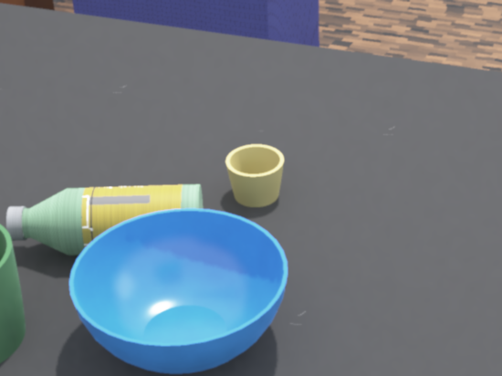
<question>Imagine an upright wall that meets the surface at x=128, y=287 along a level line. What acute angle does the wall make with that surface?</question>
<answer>~41°.</answer>
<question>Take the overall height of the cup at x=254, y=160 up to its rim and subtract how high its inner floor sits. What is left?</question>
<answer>~4cm.</answer>
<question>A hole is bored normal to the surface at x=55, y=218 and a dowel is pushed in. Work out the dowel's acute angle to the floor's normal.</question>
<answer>~52°.</answer>
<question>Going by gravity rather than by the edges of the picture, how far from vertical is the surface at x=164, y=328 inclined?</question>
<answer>~90°.</answer>
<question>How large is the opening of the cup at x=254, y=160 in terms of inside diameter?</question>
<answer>~5cm.</answer>
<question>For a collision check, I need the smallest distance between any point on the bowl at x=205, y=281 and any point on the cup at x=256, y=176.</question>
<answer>~10cm.</answer>
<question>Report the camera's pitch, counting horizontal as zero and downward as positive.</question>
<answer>~35°.</answer>
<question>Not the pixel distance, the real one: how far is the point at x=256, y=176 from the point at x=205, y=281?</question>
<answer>~13cm.</answer>
